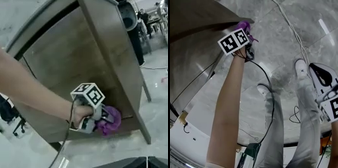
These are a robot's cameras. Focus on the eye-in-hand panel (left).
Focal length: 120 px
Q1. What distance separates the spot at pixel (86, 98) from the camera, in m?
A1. The spot at pixel (86, 98) sits about 0.378 m away.

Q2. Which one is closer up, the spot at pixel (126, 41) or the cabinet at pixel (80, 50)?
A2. Pretty sure it's the cabinet at pixel (80, 50).

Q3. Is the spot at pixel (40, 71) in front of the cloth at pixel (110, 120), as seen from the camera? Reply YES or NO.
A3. NO.

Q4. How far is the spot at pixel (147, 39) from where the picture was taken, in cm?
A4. I'd estimate 246.5 cm.

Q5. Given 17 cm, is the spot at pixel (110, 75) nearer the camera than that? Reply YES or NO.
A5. NO.

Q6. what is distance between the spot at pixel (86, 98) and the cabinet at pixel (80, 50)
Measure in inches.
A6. 6.6 in

